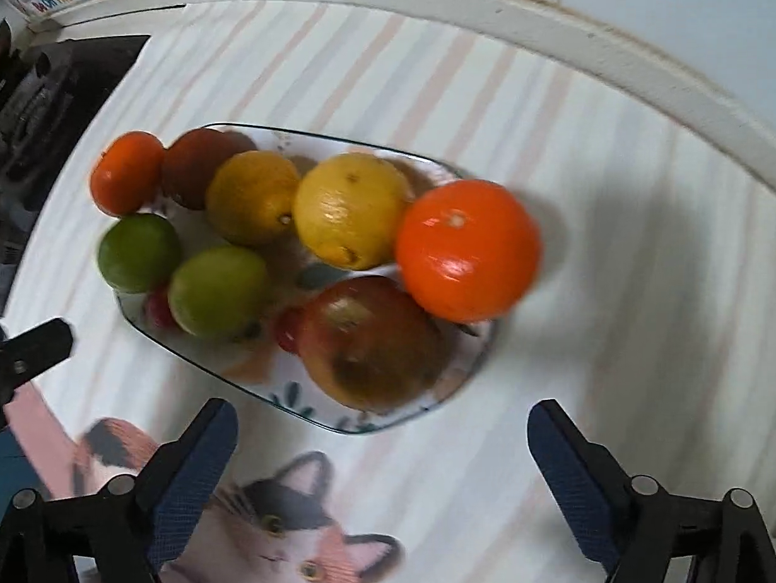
- Does the brown fruit at (371, 350) appear to the left or to the right of the dark brownish fruit at (192, 162) in the frame?
1. left
2. right
- 2. right
- In the picture, does the path from the brown fruit at (371, 350) to the dark brownish fruit at (192, 162) go down or up?
1. down
2. up
- 2. up
- Does the brown fruit at (371, 350) stay within the width that fits between gripper fingers opened to 30 mm?
1. Yes
2. No
- 2. No
